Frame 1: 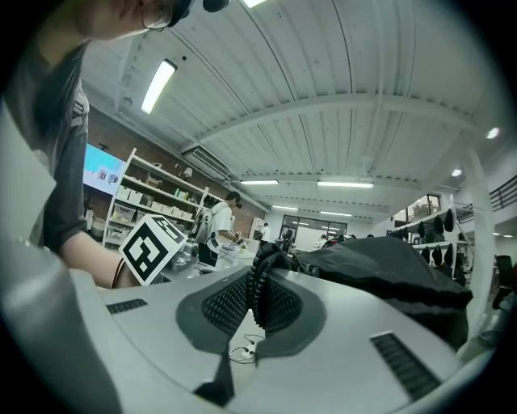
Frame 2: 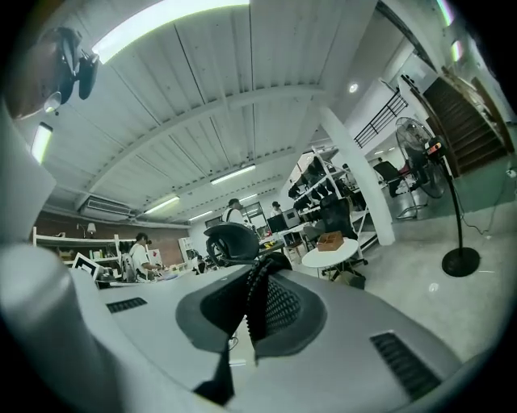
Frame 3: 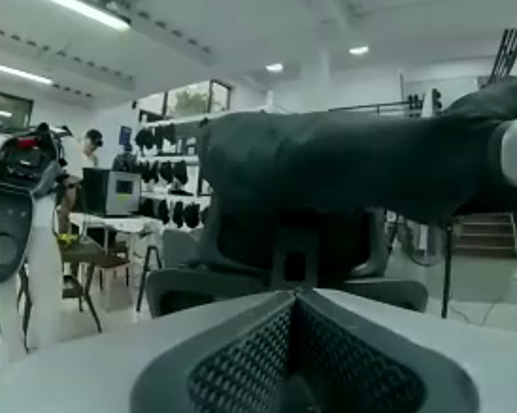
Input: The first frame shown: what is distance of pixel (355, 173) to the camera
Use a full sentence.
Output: The distance from the camera to pixel (355, 173) is 7.6 feet.
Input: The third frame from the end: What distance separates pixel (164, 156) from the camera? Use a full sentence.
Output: The distance between the lens and pixel (164, 156) is 9.0 feet.
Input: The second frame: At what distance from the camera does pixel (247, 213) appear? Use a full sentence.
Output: The distance from the camera to pixel (247, 213) is 15.4 feet.
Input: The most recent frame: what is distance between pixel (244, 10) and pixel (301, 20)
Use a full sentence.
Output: The segment joining pixel (244, 10) and pixel (301, 20) has a length of 2.0 feet.
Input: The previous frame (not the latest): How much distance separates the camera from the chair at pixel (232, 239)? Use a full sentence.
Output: The distance from the camera to the chair at pixel (232, 239) is 1.5 feet.
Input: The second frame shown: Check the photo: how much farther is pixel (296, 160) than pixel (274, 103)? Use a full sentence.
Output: Relative to pixel (274, 103), pixel (296, 160) is further back by 6.6 feet.
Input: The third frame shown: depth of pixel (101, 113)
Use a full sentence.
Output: The estimated depth of pixel (101, 113) from the camera is 17.2 feet.
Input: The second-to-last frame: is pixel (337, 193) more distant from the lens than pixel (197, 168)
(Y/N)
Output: N
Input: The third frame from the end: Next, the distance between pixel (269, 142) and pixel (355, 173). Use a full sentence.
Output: Going straight from pixel (269, 142) to pixel (355, 173) covers 6.9 feet.
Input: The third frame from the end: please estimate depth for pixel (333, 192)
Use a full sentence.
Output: The distance between the lens and pixel (333, 192) is 11.6 feet.
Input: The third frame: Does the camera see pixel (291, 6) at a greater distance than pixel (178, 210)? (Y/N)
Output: N
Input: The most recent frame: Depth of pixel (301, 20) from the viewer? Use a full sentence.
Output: By my estimate, pixel (301, 20) is 8.3 feet from the camera.
